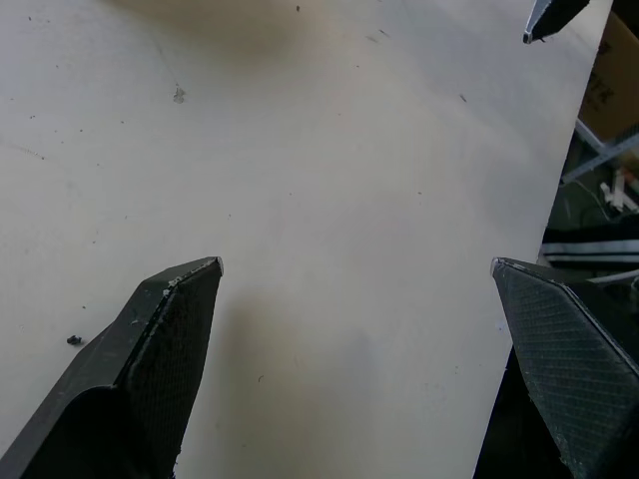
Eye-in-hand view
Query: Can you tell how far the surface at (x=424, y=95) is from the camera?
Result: Around 197 millimetres
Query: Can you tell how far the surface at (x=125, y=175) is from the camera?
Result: Around 115 millimetres
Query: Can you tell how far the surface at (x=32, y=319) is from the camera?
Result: Around 93 millimetres
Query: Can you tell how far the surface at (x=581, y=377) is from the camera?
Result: Around 67 millimetres
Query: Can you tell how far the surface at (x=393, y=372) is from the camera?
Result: Around 131 millimetres
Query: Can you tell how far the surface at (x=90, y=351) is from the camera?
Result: Around 62 millimetres
